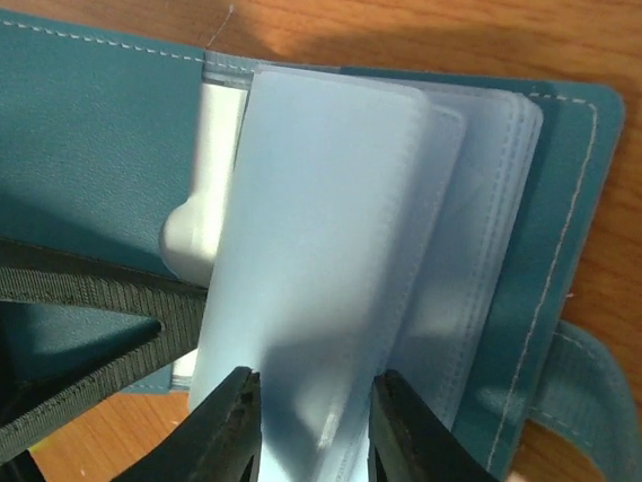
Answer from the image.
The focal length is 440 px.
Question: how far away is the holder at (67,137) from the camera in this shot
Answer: 10.8 centimetres

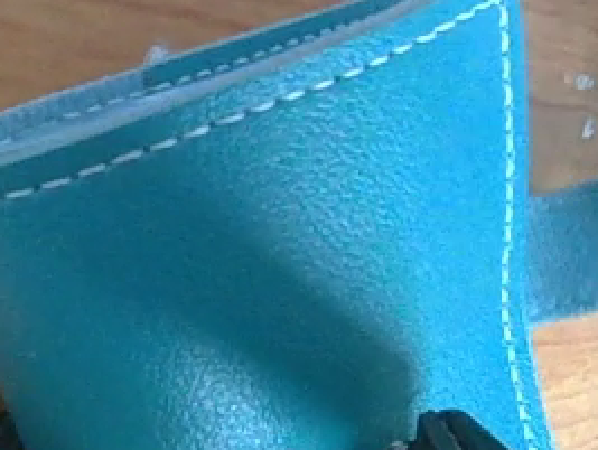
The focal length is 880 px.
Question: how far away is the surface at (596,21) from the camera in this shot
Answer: 16.9 centimetres

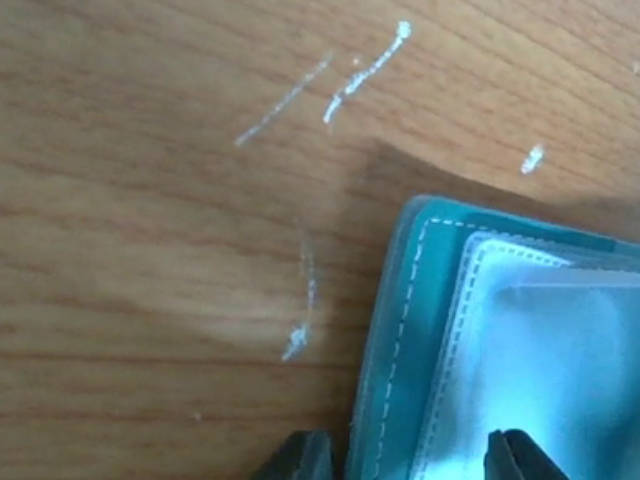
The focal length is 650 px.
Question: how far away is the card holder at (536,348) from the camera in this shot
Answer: 10.3 centimetres

